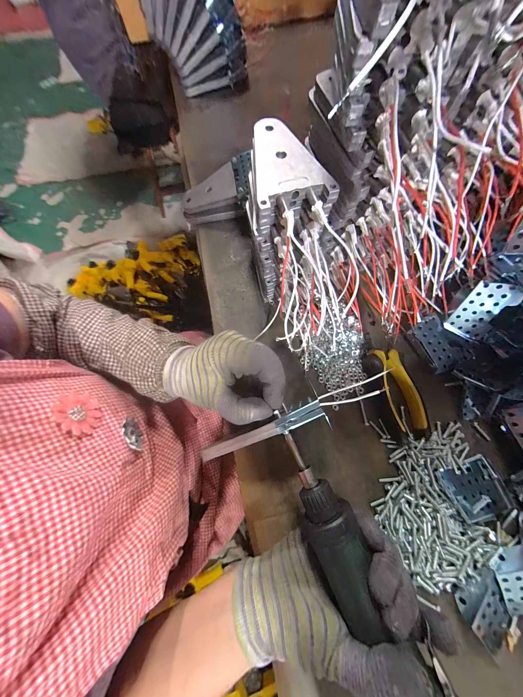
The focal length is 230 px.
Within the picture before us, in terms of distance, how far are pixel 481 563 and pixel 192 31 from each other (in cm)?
83.7

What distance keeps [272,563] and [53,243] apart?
76.33 inches

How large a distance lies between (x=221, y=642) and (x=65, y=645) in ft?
0.393

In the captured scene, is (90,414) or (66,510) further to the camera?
(90,414)

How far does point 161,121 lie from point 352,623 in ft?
5.398

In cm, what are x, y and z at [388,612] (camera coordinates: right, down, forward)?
(8.2, 17.1, 14.6)

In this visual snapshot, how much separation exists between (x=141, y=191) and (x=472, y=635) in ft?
7.235

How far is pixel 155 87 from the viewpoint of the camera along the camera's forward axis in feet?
2.770

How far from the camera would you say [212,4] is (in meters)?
0.360

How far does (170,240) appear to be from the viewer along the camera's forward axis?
114.8 cm

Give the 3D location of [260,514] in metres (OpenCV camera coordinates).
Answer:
(-0.001, 0.173, 0.235)

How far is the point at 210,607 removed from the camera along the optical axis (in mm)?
205

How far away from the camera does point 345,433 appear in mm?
259

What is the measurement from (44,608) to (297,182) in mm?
326

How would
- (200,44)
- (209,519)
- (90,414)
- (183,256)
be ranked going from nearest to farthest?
1. (90,414)
2. (209,519)
3. (200,44)
4. (183,256)

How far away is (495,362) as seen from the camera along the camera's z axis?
0.255 metres

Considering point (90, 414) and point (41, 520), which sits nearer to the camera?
point (41, 520)

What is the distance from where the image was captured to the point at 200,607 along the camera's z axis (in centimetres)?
21.1

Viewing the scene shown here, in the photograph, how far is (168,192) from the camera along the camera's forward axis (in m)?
1.433

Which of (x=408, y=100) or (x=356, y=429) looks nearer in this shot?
(x=408, y=100)

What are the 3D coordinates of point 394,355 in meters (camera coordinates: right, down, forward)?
(0.156, 0.009, 0.263)

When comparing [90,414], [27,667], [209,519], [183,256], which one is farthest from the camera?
[183,256]

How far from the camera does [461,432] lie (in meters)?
0.252
